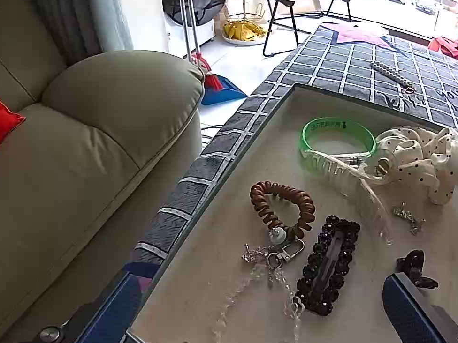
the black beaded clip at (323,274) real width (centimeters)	2.9
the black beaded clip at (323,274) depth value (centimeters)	18.7
